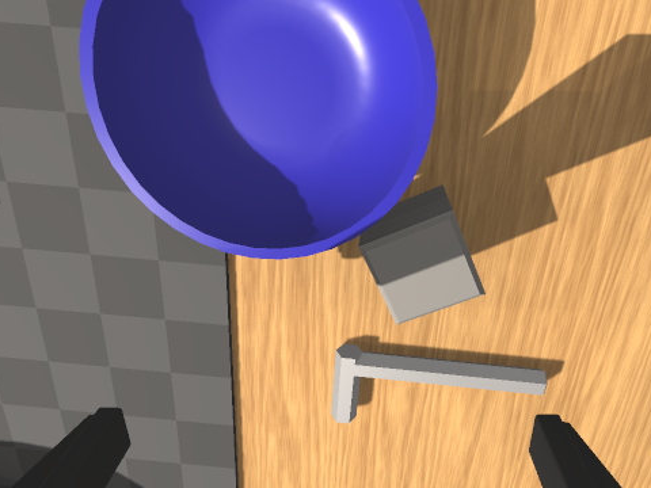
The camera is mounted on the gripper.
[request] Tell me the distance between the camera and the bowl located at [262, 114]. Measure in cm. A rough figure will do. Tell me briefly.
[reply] About 13cm from the camera.
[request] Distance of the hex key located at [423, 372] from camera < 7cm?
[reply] no
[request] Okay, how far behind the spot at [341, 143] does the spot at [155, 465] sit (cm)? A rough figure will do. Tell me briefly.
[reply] The spot at [155, 465] is 6cm farther back.
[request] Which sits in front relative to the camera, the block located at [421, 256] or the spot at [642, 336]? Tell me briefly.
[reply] The block located at [421, 256] is closest.
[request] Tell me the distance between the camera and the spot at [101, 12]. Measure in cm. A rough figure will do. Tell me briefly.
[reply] It's roughly 11cm from the lens.
